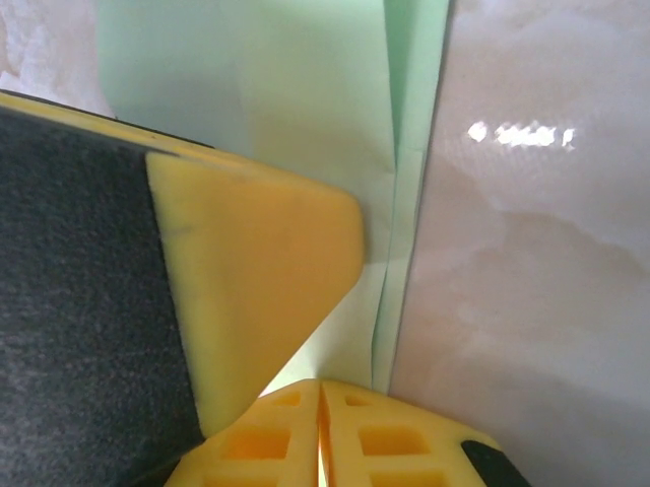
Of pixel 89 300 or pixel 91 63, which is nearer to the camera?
pixel 89 300

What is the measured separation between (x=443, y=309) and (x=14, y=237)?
0.194 ft

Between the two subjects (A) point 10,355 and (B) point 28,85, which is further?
(B) point 28,85

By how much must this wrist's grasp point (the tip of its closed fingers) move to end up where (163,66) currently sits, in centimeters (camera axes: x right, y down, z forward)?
(-4.1, -8.0, 0.5)

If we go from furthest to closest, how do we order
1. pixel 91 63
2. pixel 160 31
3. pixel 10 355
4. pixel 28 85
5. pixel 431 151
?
pixel 28 85 > pixel 91 63 > pixel 160 31 > pixel 431 151 > pixel 10 355

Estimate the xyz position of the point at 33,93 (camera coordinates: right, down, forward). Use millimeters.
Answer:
(-110, -58, 148)

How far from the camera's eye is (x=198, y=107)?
0.09 meters

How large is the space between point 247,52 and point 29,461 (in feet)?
0.25

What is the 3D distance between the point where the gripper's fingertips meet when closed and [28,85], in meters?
0.16

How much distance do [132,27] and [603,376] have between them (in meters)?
0.12

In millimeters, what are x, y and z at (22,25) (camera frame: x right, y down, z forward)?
(-107, -78, 140)

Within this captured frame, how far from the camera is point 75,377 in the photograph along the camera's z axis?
0.04 metres

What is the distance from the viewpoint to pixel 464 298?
65 mm

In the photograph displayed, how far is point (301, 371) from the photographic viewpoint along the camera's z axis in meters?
0.09

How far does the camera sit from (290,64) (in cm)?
7.5

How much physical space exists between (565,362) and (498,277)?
0.01m

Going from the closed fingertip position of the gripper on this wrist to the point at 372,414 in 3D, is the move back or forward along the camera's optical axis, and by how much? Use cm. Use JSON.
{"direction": "back", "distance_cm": 2.1}

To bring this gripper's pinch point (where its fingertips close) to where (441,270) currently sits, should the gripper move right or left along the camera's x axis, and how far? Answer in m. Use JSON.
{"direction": "right", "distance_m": 0.019}

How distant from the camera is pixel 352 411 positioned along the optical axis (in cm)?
7.3

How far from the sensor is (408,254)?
6.9 centimetres

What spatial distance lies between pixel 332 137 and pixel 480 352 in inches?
1.78

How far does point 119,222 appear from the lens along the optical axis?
3.9cm

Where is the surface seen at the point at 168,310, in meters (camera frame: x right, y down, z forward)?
(-0.017, 0.007, 0.043)

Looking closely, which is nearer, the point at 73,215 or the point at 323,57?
the point at 73,215

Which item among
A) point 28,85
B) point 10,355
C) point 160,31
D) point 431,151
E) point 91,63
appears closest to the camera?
point 10,355

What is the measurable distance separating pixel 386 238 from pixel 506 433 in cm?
3.8

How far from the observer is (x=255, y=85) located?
8.1cm
